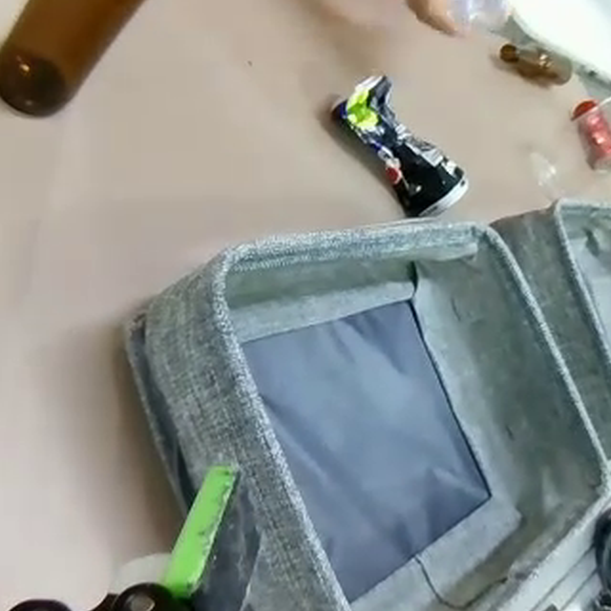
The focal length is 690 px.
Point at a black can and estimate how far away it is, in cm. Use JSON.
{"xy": [401, 155], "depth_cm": 56.3}
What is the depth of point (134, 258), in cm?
38.6
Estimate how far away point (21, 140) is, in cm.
36.3
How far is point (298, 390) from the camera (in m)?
0.418
